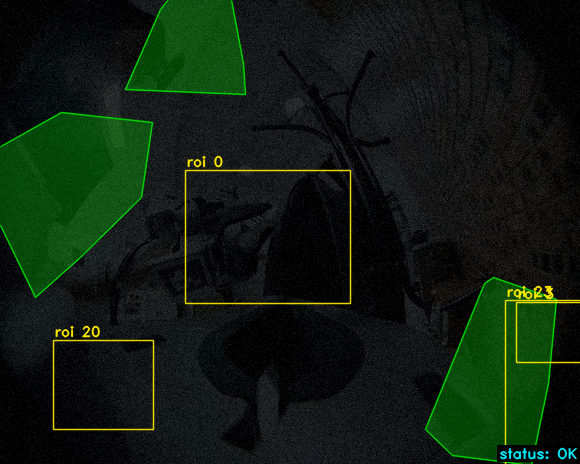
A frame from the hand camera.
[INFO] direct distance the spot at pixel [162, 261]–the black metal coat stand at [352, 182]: 11.2 in
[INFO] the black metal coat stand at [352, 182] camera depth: 8.7 in
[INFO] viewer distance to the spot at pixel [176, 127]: 41.4 in
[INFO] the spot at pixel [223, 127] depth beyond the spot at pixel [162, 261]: 40.2 in
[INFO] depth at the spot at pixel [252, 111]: 40.1 in
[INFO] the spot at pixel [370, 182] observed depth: 7.9 in
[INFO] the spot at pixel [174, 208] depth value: 5.5 in
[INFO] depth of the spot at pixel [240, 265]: 7.0 in
